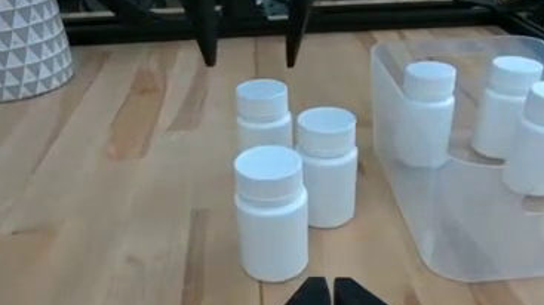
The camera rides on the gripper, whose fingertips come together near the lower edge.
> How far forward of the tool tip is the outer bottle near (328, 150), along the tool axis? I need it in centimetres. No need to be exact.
19cm
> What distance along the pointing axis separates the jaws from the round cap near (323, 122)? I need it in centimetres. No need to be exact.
20cm
